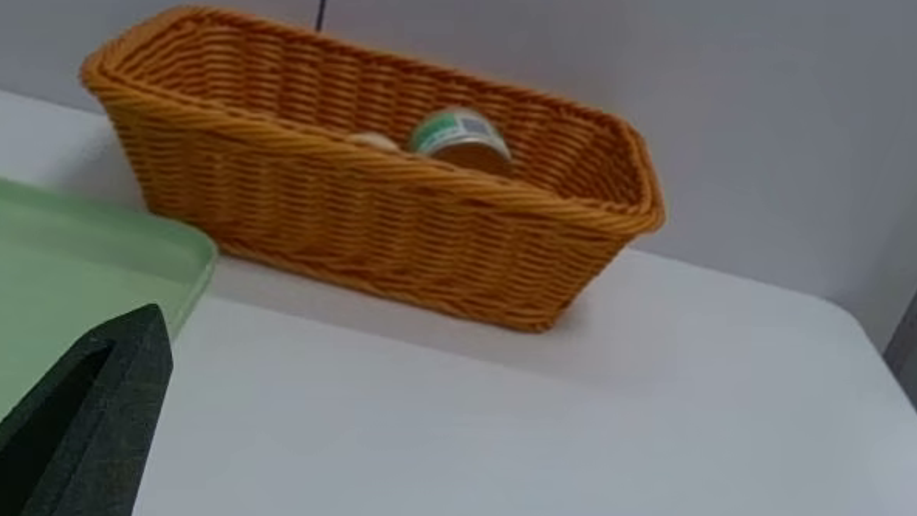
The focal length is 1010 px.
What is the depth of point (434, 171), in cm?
47.1
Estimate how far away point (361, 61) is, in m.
0.62
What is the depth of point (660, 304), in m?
0.62
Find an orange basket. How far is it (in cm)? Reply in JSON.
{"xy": [377, 209], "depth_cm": 49.4}
